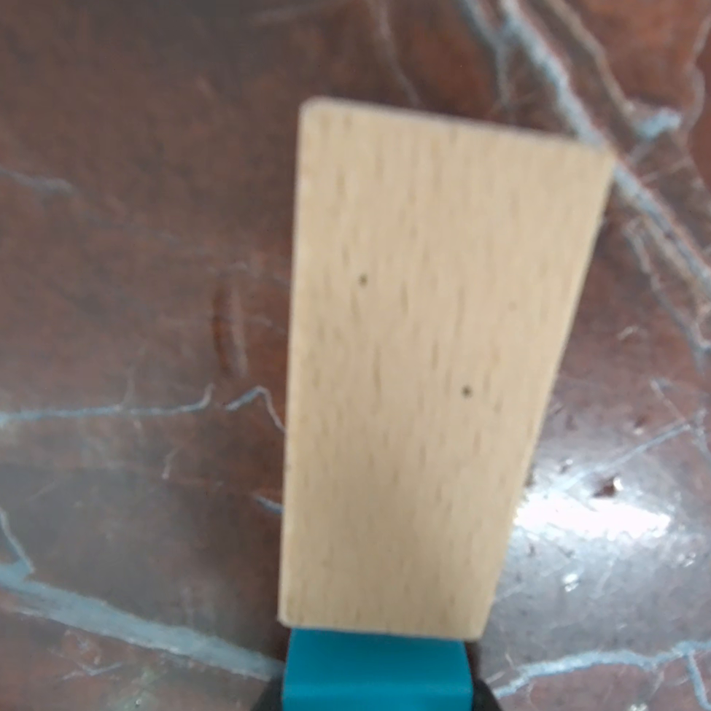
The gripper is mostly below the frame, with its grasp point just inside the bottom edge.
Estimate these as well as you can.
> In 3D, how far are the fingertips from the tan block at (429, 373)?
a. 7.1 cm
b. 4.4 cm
a
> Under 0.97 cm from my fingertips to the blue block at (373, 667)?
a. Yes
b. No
b
